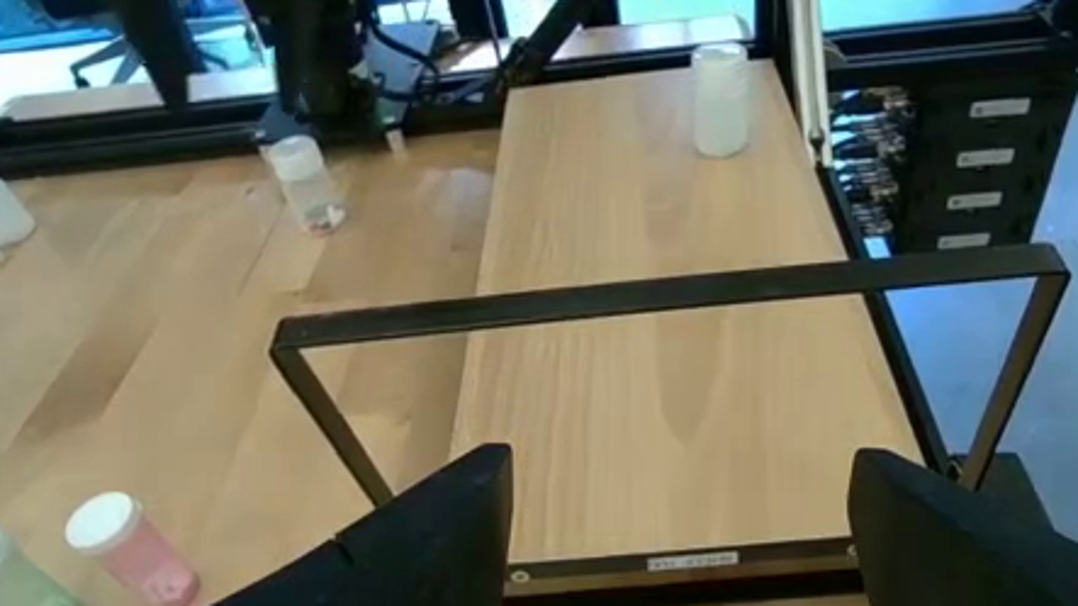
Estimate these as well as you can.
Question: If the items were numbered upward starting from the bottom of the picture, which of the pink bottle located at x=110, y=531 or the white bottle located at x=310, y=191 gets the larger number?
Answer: the white bottle

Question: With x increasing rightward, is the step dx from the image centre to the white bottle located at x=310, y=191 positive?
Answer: no

